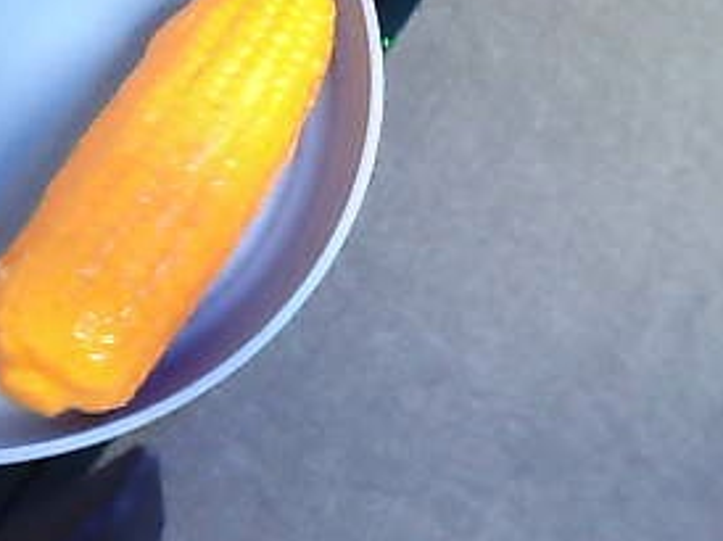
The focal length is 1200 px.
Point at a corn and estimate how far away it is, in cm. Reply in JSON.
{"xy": [162, 186], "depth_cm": 29.0}
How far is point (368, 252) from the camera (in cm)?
34.9
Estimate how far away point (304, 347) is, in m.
0.34
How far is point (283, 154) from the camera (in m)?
0.32
